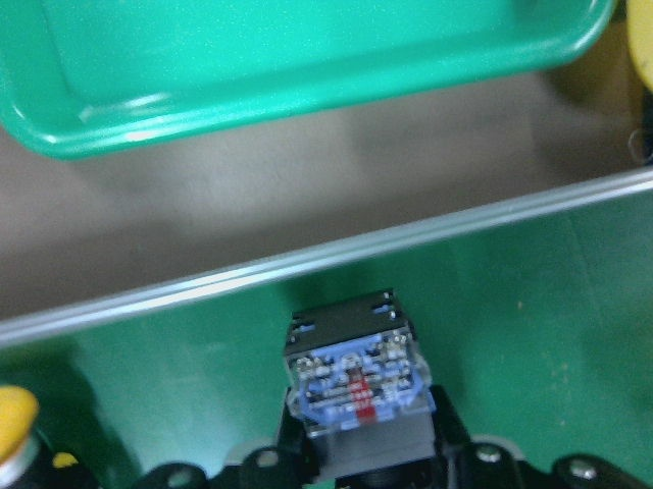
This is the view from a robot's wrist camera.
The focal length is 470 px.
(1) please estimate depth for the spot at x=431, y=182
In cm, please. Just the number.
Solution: 22.3
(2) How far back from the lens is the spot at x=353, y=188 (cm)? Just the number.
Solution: 22.4
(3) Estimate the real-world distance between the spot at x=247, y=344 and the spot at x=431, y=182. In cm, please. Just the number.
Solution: 11.4
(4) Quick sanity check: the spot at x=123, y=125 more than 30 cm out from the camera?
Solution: nope
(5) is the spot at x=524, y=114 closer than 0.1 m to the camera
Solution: nope
